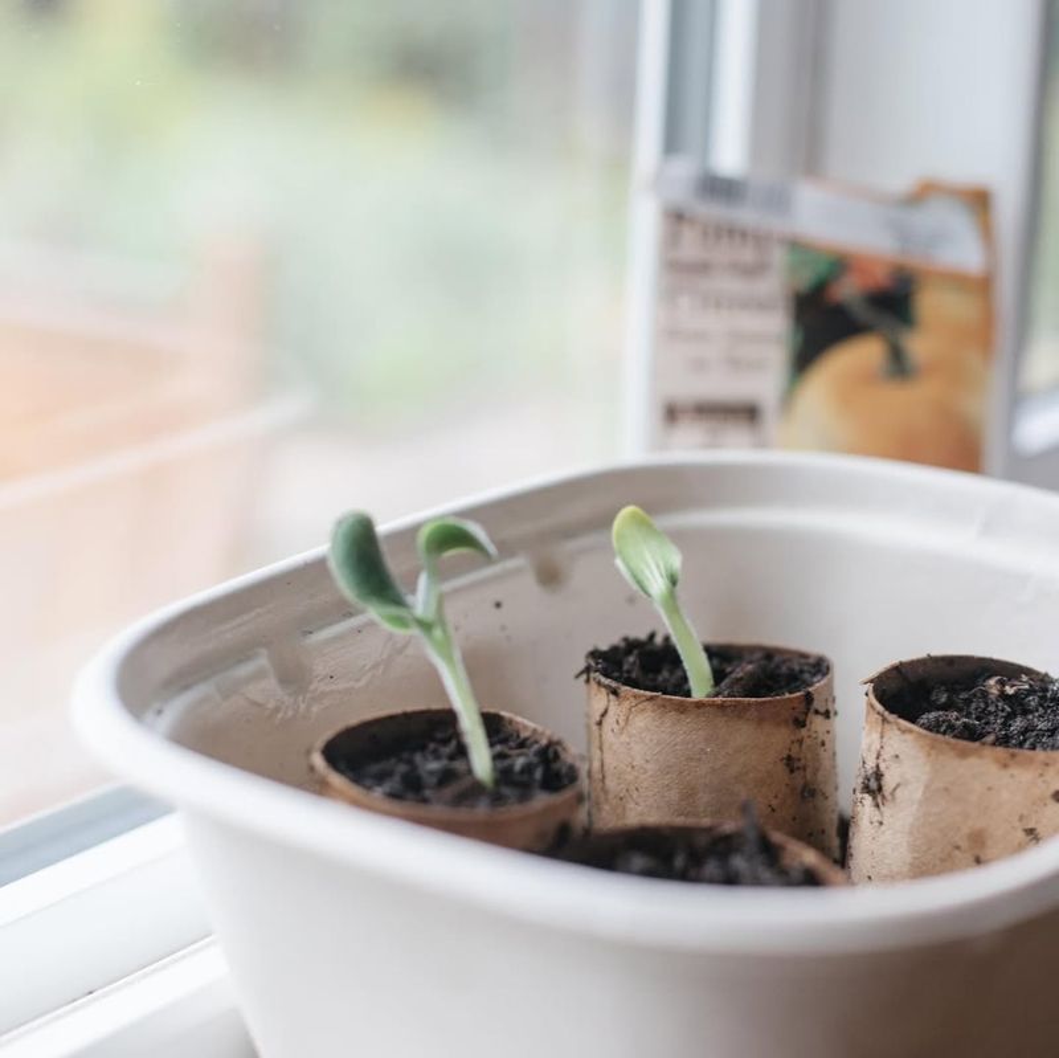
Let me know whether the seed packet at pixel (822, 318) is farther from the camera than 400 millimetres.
Yes
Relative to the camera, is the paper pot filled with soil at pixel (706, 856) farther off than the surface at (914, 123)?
No
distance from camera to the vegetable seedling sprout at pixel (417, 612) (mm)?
371 millimetres
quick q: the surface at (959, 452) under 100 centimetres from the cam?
Yes
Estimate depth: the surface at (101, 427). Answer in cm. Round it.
55 centimetres
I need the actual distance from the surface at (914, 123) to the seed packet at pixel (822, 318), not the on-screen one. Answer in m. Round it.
0.09 metres
